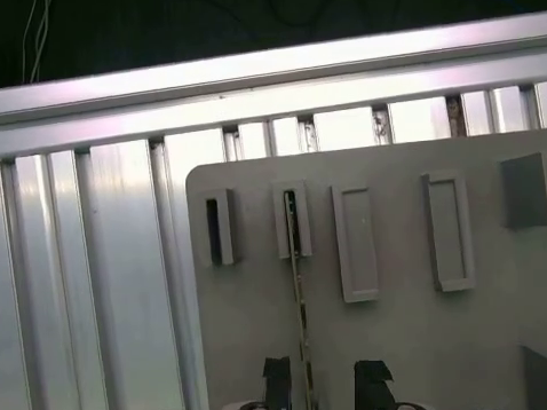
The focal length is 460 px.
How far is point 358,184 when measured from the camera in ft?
0.718

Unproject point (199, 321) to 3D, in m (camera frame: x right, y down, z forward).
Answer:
(-0.037, 0.059, 0.233)

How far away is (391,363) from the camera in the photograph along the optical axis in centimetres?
22.7

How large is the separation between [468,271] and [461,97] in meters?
0.092

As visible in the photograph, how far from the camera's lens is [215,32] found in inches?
42.58

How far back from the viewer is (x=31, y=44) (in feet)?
3.632

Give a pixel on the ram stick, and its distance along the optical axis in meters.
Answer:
[300,299], 0.226 meters

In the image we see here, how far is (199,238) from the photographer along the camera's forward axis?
0.697ft

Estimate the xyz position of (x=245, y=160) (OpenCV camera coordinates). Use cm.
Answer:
(-1.4, -2.2, 23.2)

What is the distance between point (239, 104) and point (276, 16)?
926 millimetres

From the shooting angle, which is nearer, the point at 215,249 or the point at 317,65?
the point at 215,249

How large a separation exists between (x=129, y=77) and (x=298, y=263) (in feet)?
0.432

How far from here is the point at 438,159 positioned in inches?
8.97

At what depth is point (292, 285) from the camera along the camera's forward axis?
22.9 centimetres

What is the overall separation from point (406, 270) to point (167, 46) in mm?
1004

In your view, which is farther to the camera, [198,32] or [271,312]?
[198,32]

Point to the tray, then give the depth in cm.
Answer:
(478, 333), 22.5 cm

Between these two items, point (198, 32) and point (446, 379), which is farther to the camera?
point (198, 32)

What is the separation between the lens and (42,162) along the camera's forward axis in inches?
9.63
